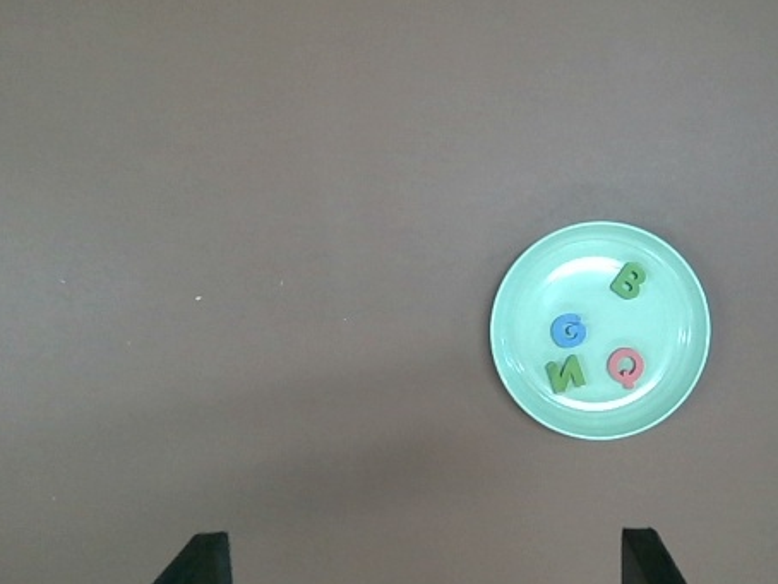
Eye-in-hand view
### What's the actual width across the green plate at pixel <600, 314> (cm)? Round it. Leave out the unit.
20

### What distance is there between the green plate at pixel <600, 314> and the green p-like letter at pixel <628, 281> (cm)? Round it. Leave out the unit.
4

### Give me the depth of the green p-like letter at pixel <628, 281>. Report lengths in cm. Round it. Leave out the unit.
61

